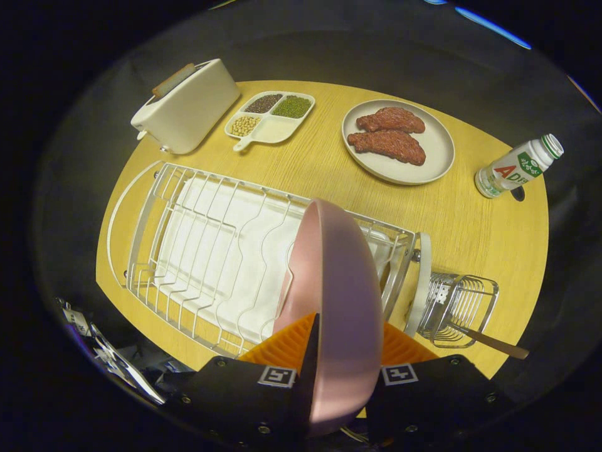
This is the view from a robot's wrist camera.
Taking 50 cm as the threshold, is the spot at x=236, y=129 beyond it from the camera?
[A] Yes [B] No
[B] No
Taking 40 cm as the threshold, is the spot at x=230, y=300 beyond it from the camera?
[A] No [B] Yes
[A] No
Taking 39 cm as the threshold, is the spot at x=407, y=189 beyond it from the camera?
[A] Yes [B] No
[B] No
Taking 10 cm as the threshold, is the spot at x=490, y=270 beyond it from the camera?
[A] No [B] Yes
[B] Yes
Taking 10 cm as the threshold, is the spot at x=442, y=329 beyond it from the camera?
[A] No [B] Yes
[B] Yes
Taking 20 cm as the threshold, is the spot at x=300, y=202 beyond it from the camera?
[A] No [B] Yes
[B] Yes
